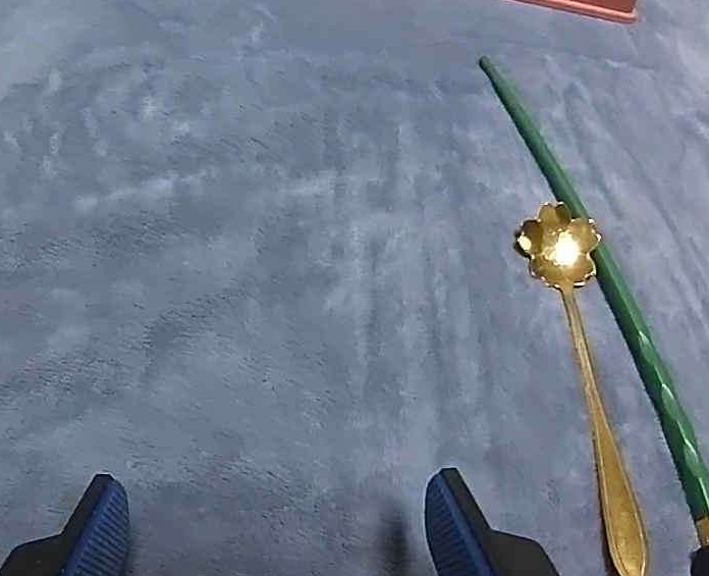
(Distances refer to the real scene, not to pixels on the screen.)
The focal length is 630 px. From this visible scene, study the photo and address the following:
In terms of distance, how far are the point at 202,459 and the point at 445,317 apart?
0.080 meters

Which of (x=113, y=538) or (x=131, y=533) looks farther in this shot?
(x=131, y=533)

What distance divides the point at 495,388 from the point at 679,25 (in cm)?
30.9

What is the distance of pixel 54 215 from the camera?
18.4 cm

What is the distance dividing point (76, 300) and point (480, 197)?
135 millimetres

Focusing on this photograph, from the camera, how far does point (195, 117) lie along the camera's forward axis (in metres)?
0.218

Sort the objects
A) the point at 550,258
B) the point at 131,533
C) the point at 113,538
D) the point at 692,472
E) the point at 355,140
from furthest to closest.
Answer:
the point at 355,140 → the point at 550,258 → the point at 692,472 → the point at 131,533 → the point at 113,538

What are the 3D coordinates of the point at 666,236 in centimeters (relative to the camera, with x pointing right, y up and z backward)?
(12.0, 2.1, -21.8)

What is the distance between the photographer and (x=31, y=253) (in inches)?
6.87

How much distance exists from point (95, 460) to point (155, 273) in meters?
0.059

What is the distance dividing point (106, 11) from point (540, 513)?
0.272 meters

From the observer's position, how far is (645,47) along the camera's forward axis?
12.05 inches

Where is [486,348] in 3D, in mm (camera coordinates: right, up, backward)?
(38, -17, -177)

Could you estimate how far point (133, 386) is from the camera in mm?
155

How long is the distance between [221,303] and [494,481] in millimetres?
89

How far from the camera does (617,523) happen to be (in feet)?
0.487

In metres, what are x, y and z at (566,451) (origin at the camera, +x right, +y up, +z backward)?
(0.060, -0.044, -0.162)

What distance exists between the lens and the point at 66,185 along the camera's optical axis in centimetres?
19.2

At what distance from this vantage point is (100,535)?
9.8cm

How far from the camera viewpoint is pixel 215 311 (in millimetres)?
171

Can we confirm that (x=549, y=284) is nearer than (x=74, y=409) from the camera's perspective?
No

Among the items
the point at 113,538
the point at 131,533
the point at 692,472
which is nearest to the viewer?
the point at 113,538

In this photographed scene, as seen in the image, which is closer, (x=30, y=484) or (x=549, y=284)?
(x=30, y=484)
